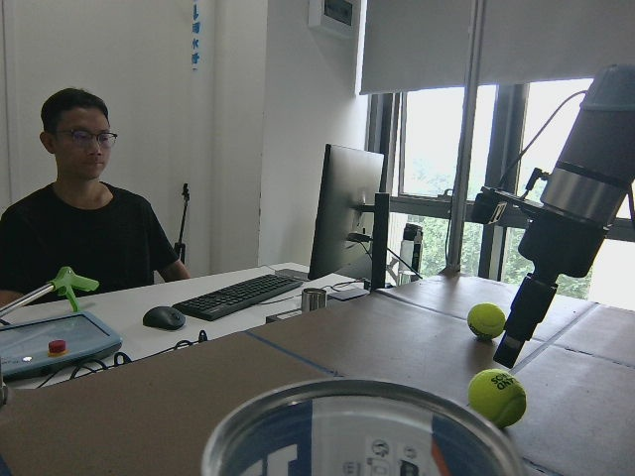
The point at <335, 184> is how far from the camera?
108 cm
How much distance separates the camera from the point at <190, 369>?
67 cm
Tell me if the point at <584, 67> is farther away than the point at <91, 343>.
yes
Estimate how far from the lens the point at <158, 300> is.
130 cm
